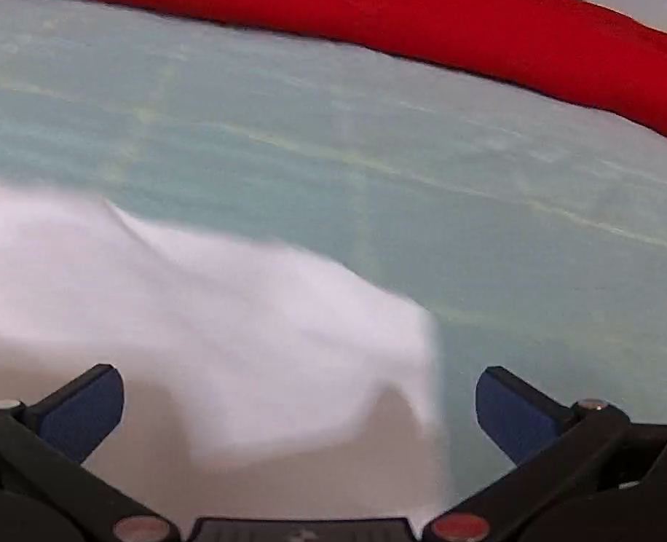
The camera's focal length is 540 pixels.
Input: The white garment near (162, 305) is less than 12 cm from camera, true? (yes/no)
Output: No
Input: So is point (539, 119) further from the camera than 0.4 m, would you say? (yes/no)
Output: Yes
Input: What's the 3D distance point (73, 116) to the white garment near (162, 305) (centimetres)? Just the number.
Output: 21.4
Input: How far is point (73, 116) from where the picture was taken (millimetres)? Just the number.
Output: 336
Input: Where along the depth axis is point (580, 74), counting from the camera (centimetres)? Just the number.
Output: 64.2
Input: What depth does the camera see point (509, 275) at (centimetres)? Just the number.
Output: 32.7
